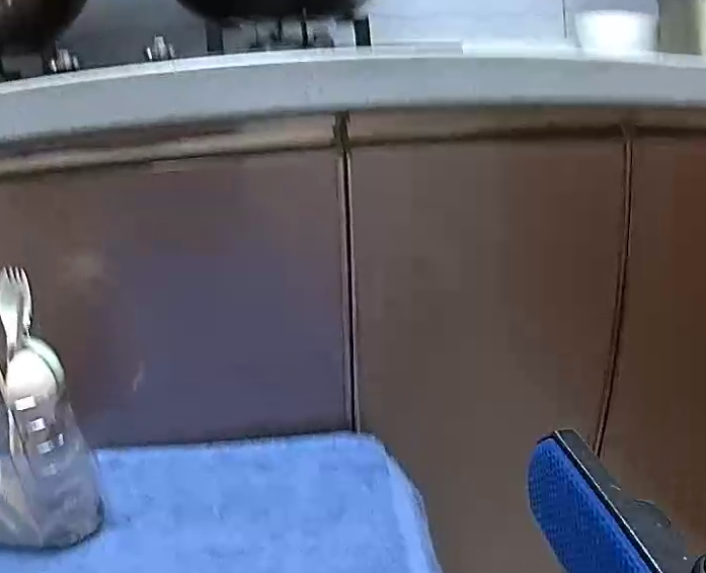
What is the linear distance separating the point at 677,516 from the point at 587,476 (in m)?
0.853

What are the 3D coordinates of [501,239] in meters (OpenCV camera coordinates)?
(0.139, -0.042, 0.569)

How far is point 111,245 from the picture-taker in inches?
19.26

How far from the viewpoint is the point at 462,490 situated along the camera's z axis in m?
0.654

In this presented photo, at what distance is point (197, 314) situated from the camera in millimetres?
526

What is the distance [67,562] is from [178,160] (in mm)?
329

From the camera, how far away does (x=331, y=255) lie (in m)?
0.536

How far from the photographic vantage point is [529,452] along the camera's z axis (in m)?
0.659

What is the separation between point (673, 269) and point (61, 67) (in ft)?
2.259

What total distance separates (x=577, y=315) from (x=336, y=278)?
0.260m

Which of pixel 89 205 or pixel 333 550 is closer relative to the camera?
pixel 333 550

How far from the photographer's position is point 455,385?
1.991ft

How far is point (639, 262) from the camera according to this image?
615 millimetres

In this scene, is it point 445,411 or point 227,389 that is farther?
point 445,411

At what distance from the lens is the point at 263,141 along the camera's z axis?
490mm

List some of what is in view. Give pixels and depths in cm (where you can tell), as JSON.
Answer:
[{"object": "spoon", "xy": [34, 371], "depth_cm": 37.3}, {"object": "white counter", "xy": [250, 102], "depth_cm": 46.9}, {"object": "clear utensil holder", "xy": [48, 477]}, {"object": "fork", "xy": [14, 305], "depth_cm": 41.1}]

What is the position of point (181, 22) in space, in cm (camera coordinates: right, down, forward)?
(-27.9, -44.3, 95.2)

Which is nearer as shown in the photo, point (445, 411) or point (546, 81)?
point (546, 81)
